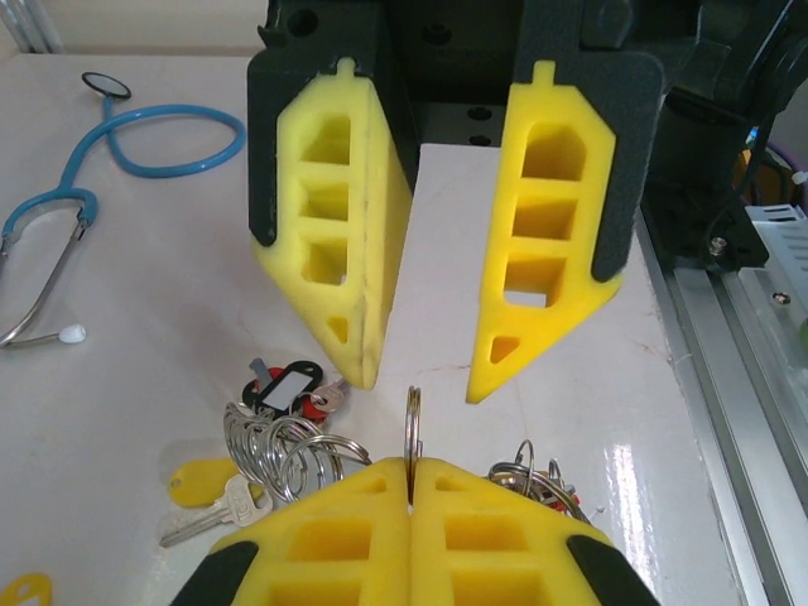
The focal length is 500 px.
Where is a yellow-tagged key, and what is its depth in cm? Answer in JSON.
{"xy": [197, 482], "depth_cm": 24.7}
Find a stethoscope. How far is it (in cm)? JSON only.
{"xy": [114, 89], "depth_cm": 53.2}
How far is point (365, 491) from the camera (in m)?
0.080
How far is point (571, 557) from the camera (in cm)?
6.0
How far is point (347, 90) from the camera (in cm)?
9.5
